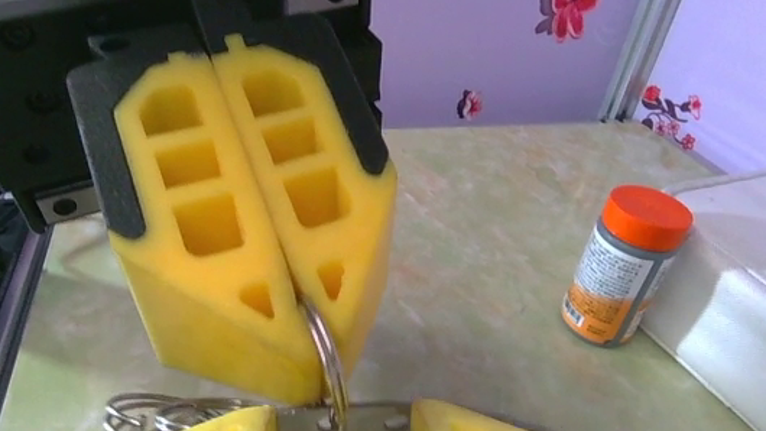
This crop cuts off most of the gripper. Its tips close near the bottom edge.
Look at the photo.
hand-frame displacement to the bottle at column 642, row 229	Right by 7.5 in, down by 3.4 in, forward by 9.6 in.
